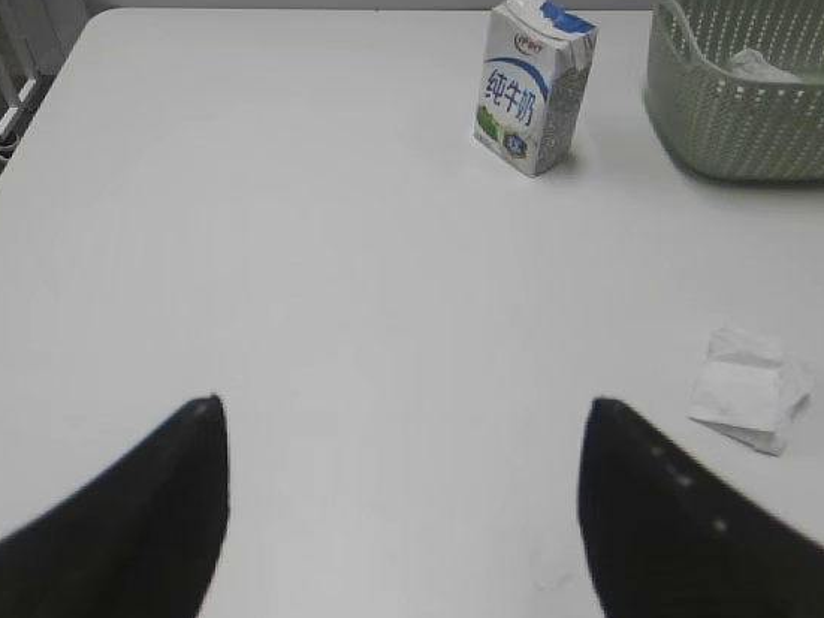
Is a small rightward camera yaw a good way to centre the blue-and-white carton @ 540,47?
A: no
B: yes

B

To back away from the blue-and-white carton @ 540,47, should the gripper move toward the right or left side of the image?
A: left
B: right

A

